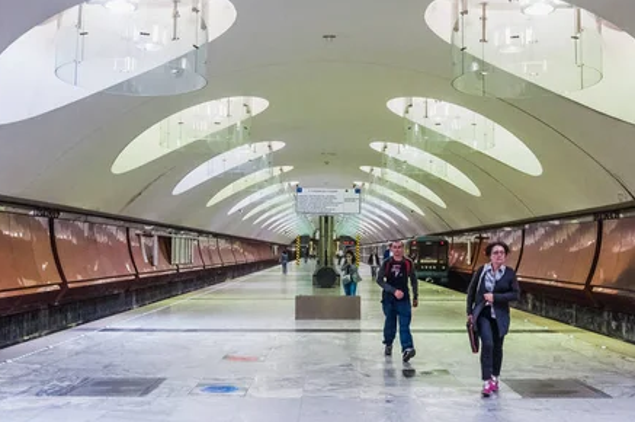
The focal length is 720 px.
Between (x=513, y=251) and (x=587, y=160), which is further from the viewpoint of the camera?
(x=513, y=251)

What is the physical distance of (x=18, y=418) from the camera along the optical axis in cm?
653

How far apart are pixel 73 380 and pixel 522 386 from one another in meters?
5.21

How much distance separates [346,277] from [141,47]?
11.2m

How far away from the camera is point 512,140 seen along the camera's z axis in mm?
18233

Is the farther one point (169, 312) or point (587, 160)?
point (169, 312)

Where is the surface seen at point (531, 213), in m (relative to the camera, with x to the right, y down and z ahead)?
(6.06, 0.06, 20.29)

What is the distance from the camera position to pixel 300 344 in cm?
1179

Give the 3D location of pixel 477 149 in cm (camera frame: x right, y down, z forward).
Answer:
(347, -134, 1551)

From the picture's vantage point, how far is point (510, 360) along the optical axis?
10.2 metres

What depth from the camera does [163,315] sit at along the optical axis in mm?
17948

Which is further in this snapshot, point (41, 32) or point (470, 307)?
point (41, 32)

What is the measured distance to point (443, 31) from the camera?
10.3m

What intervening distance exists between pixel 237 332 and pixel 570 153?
7313 millimetres

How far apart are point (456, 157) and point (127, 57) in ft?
41.1

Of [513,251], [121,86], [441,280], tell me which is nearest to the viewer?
[121,86]

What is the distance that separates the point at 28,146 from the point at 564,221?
12471 millimetres

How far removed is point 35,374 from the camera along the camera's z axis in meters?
8.92

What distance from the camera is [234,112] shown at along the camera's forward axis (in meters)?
14.9

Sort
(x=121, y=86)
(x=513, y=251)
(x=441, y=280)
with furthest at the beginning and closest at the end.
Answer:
1. (x=441, y=280)
2. (x=513, y=251)
3. (x=121, y=86)

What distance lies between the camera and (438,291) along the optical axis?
30630 millimetres

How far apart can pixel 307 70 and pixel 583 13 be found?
538 centimetres

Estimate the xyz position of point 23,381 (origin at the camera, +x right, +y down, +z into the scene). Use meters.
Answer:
(-3.43, 1.99, 8.43)
